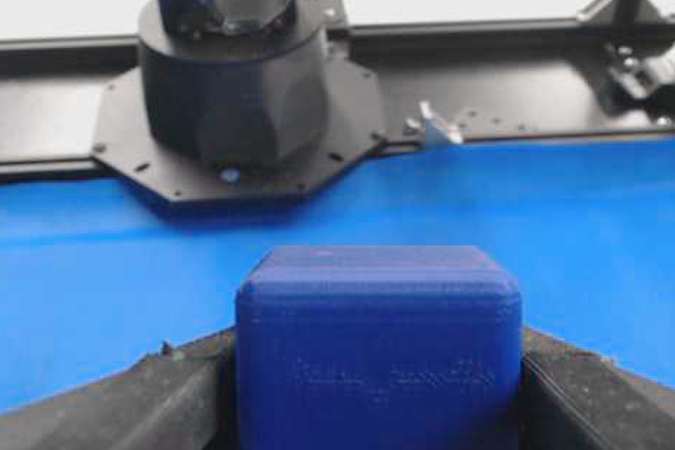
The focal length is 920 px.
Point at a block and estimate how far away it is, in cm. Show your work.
Position in the image: (379, 389)
Edge pixels: (237, 389), (517, 389)
Span in pixels = 517 - 237 = 280 px
Actual span ≈ 4.2 cm
Depth = focal length × actual span / span in pixels = 920 × 4.2 / 280 = 13.8 cm
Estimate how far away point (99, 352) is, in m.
0.51
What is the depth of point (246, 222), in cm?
59.1
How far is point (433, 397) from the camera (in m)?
0.14
